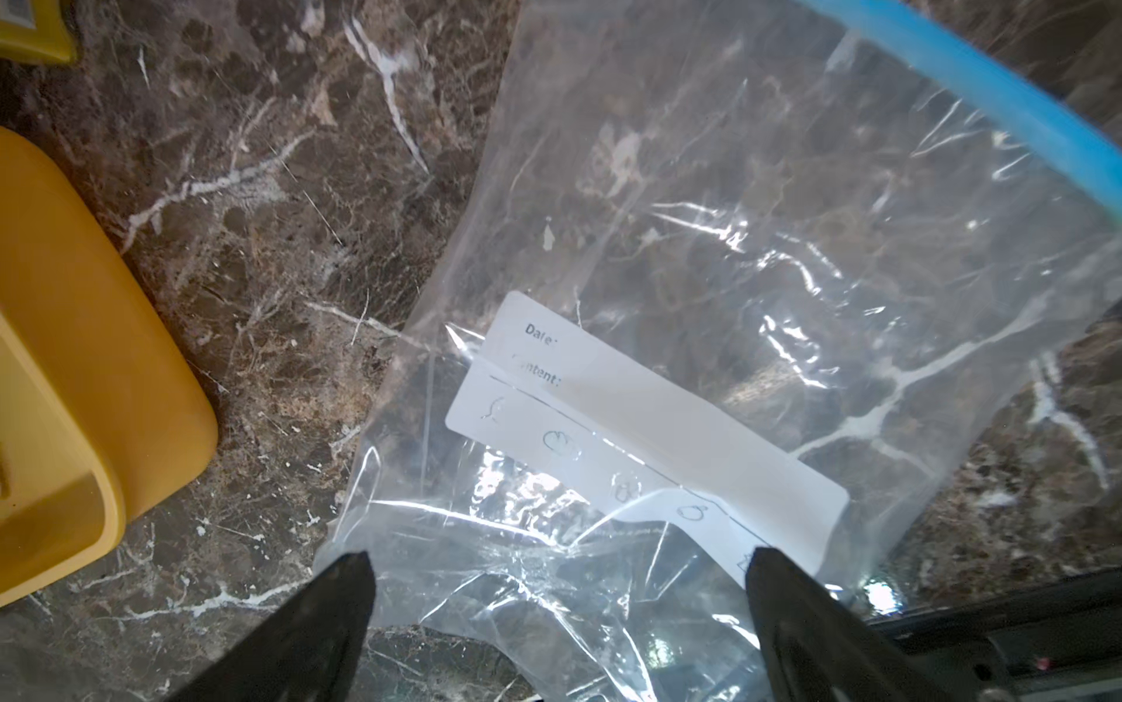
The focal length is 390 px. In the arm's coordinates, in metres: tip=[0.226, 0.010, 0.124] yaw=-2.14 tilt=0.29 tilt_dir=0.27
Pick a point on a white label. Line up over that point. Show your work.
White label: at (555, 398)
Where the gripper would land: (590, 459)
Gap right in the picture ~ -0.015 m
Gap up in the picture ~ 0.018 m
Picture right, in the arm's axes = (cos(yaw), sin(yaw)) = (cos(-2.14), sin(-2.14)) = (-0.539, -0.842)
Picture up, in the arm's axes = (-sin(yaw), cos(yaw)) = (0.842, -0.539)
Move = gap right * picture right + gap up * picture up = -0.015 * (-0.539, -0.842) + 0.018 * (0.842, -0.539) = (0.023, 0.003) m
New position = tip + move = (0.226, 0.010) + (0.023, 0.003) = (0.249, 0.013) m
Length of the move = sqrt(0.023**2 + 0.003**2) = 0.023 m
Lined up already (within 0.02 m)? 0.023 >= 0.02, so no
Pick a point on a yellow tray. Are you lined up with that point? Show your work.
Yellow tray: at (107, 415)
Where the gripper would land: (590, 459)
Gap right in the picture ~ -0.254 m
Gap up in the picture ~ -0.014 m, ignoring height (the point only appears above the landing spot because of the viewpoint)
Picture right, in the arm's axes = (cos(yaw), sin(yaw)) = (cos(-2.14), sin(-2.14)) = (-0.539, -0.842)
Picture up, in the arm's axes = (-sin(yaw), cos(yaw)) = (0.842, -0.539)
Move = gap right * picture right + gap up * picture up = -0.254 * (-0.539, -0.842) + (-0.014) * (0.842, -0.539) = (0.125, 0.221) m
New position = tip + move = (0.226, 0.010) + (0.125, 0.221) = (0.351, 0.231) m
Length of the move = sqrt(0.125**2 + 0.221**2) = 0.254 m
Lined up (within 0.02 m)? 0.254 >= 0.02, so no
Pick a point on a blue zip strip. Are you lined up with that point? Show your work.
Blue zip strip: at (1014, 103)
Where the gripper would land: (590, 459)
Gap right in the picture ~ 0.138 m
Gap up in the picture ~ 0.115 m
Picture right, in the arm's axes = (cos(yaw), sin(yaw)) = (cos(-2.14), sin(-2.14)) = (-0.539, -0.842)
Picture up, in the arm's axes = (-sin(yaw), cos(yaw)) = (0.842, -0.539)
Move = gap right * picture right + gap up * picture up = 0.138 * (-0.539, -0.842) + 0.115 * (0.842, -0.539) = (0.022, -0.178) m
New position = tip + move = (0.226, 0.010) + (0.022, -0.178) = (0.248, -0.168) m
Length of the move = sqrt(0.022**2 + (-0.178)**2) = 0.179 m
Lined up (within 0.02 m)? 0.179 >= 0.02, so no
